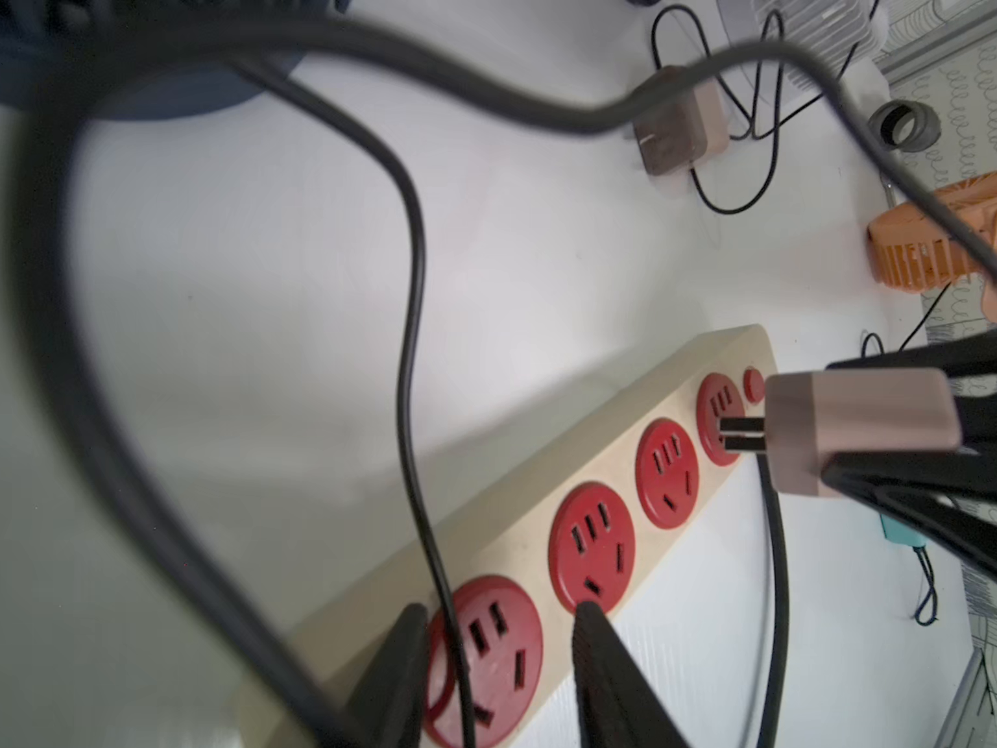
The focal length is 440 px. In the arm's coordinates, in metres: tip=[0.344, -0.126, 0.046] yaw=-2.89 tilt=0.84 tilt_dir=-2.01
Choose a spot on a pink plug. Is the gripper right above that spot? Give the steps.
Pink plug: at (858, 432)
Going straight down, the gripper lands at: (482, 614)
Gap right in the picture ≈ 0.102 m
Gap up in the picture ≈ 0.041 m
Picture right, in the arm's axes = (cos(yaw), sin(yaw)) = (cos(-2.89), sin(-2.89)) = (-0.969, -0.249)
Picture up, in the arm's axes = (-sin(yaw), cos(yaw)) = (0.249, -0.969)
Move = gap right × picture right + gap up × picture up = 0.102 × (-0.969, -0.249) + 0.041 × (0.249, -0.969) = (-0.089, -0.065) m
New position = tip + move = (0.344, -0.126) + (-0.089, -0.065) = (0.255, -0.191) m
Distance to move = √((-0.089)² + (-0.065)²) = 0.110 m
Lined up (within 0.02 m)? 0.110 ≥ 0.02, so no
